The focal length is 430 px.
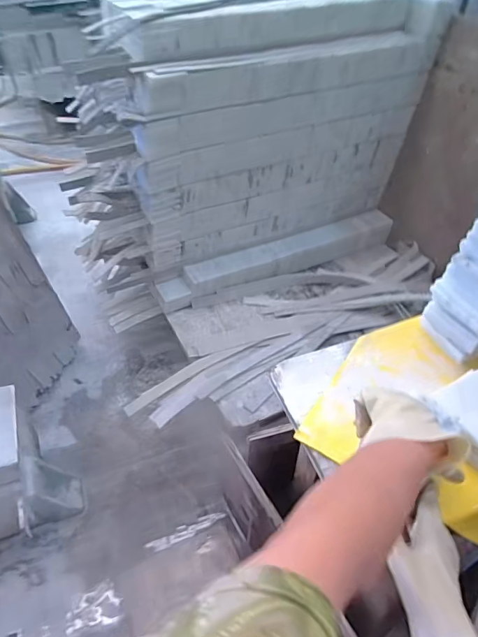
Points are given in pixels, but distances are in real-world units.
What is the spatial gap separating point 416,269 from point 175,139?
39.19 inches

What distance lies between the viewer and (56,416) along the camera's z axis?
1564mm

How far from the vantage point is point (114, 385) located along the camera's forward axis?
1644 millimetres

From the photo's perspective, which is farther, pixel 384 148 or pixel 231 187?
pixel 384 148

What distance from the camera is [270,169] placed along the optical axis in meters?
1.486

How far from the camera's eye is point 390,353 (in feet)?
2.349

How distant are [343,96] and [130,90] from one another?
67.5 centimetres

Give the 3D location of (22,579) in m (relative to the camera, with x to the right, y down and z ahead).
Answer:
(-0.601, 0.726, 1.204)

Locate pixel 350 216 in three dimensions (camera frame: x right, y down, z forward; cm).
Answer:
(45.7, -41.9, 177.4)

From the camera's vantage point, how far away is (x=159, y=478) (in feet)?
4.536

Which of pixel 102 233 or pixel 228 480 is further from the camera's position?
pixel 102 233

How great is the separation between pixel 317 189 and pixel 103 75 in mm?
821

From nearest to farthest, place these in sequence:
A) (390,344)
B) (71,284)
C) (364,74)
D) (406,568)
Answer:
(406,568)
(390,344)
(364,74)
(71,284)

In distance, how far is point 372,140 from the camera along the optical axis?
1.583 meters

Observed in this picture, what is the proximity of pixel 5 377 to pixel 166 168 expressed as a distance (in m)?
0.858

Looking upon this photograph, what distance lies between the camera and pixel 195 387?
1326mm

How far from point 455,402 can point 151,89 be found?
107.3 cm

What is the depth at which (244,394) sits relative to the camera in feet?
4.239

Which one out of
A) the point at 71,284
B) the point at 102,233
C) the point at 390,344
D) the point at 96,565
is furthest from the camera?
the point at 71,284

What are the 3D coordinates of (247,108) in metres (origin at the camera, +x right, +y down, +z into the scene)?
(0.027, -0.641, 1.322)

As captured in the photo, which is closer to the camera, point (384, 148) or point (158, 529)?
point (158, 529)

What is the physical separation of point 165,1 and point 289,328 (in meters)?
1.107

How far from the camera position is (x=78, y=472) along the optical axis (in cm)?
139.5
